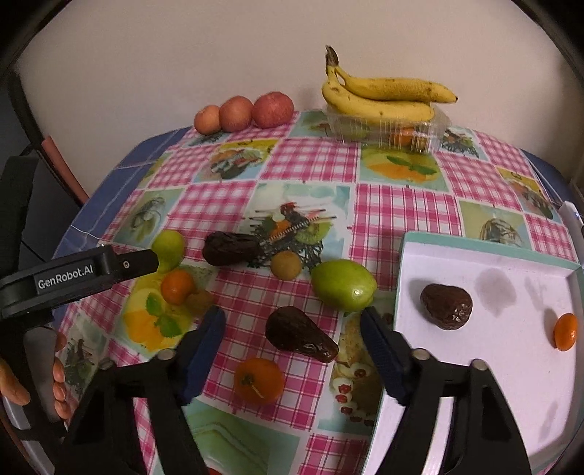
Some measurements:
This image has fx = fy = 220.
How wide must the gripper open to fit around the green fruit?
Answer:
It's about 0.052 m across.
Can you tell me whether the loose orange or the green fruit is closer to the camera?
Answer:
The loose orange.
The dark avocado — depth?
Answer:
0.146 m.
How far does the green fruit located at x=344, y=285 sit from the dark avocado located at x=299, y=334?
Answer:
My estimate is 0.047 m.
